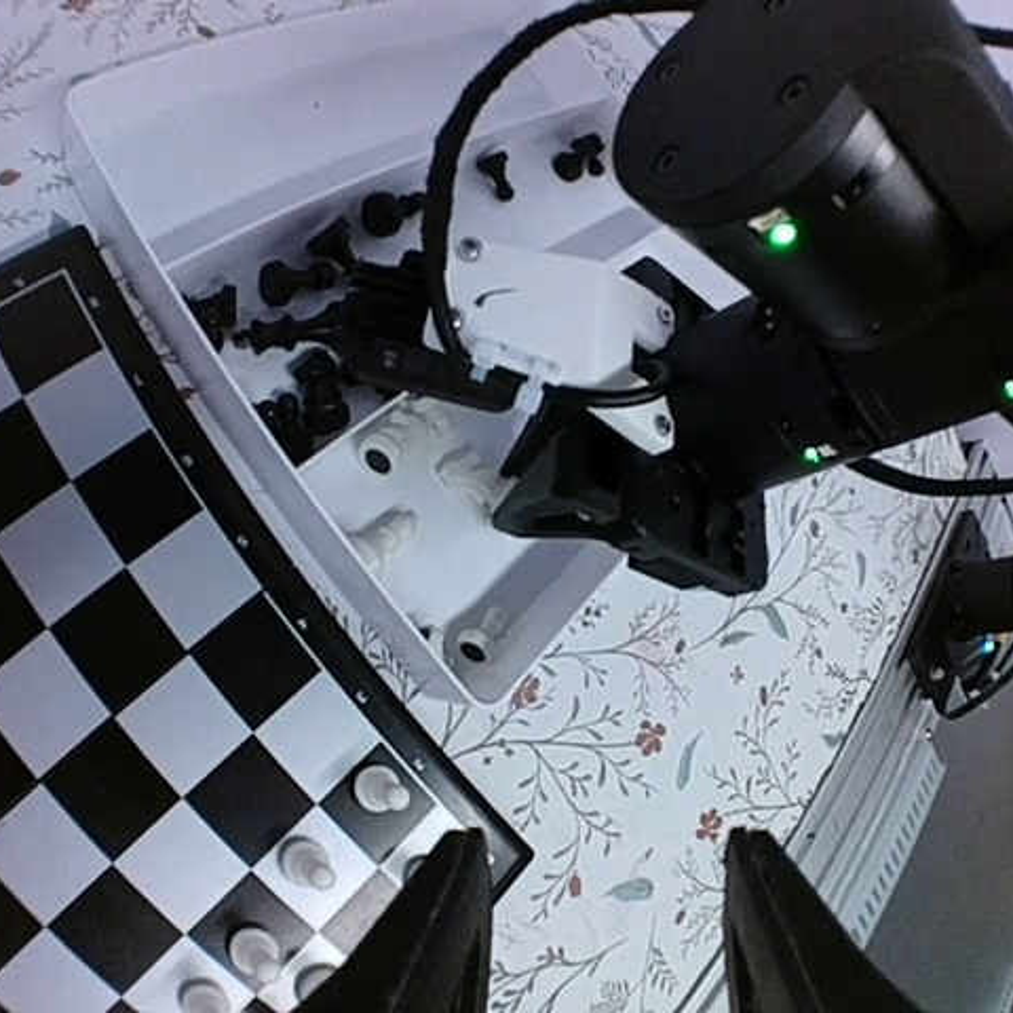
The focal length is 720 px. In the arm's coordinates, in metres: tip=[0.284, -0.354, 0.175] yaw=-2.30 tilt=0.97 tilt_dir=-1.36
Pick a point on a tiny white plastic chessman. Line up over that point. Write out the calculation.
Tiny white plastic chessman: pixel (254, 950)
Where the gripper would land: (300, 763)
Error right in the image ≈ -0.019 m
Error up in the image ≈ -0.061 m
Image right, in the arm's axes = (cos(yaw), sin(yaw)) = (cos(-2.30), sin(-2.30)) = (-0.666, -0.746)
Image up, in the arm's axes = (-sin(yaw), cos(yaw)) = (0.746, -0.666)
Move = error right × image right + error up × image up = -0.019 × (-0.666, -0.746) + (-0.061) × (0.746, -0.666) = (-0.033, 0.055) m
New position = tip + move = (0.284, -0.354) + (-0.033, 0.055) = (0.251, -0.299) m
Distance to move = √((-0.033)² + 0.055²) = 0.064 m
Lined up already (within 0.02 m)? 0.064 ≥ 0.02, so no
